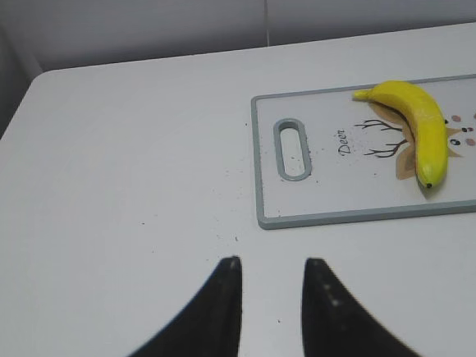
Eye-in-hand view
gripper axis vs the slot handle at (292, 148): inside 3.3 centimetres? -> no
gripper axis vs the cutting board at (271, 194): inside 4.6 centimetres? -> no
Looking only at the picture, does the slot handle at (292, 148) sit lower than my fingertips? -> no
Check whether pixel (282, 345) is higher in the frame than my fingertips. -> no
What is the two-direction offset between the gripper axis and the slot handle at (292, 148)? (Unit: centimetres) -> right by 3.2 centimetres, down by 6.7 centimetres
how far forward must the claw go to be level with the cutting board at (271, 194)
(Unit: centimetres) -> 31.4 centimetres
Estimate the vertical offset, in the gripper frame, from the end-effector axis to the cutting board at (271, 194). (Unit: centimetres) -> down by 10.0 centimetres
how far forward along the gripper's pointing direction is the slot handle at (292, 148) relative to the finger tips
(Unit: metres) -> 0.380 metres
